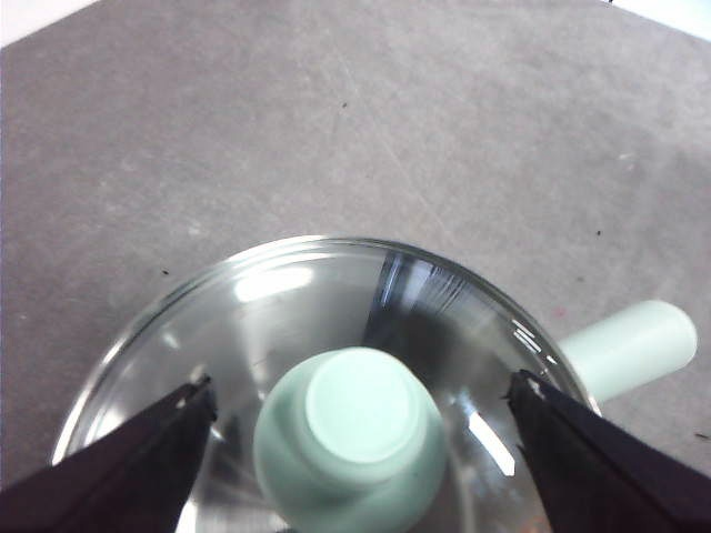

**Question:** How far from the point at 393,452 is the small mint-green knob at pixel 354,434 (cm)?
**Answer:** 1.0 cm

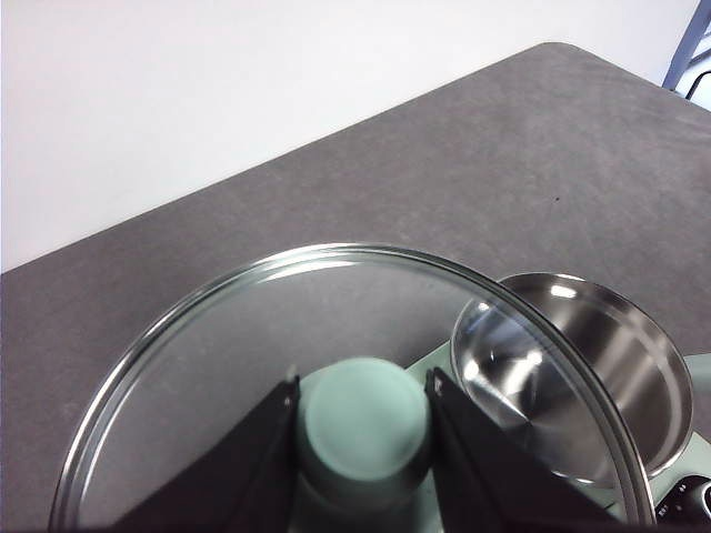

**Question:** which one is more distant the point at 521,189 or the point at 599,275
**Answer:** the point at 521,189

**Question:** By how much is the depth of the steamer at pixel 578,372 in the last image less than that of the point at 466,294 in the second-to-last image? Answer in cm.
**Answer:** 2.6 cm

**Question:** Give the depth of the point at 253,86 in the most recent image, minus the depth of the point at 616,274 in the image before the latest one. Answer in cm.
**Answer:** 23.0 cm

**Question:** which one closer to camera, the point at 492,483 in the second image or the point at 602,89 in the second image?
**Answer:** the point at 492,483 in the second image

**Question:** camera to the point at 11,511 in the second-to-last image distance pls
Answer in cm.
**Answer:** 7.0 cm

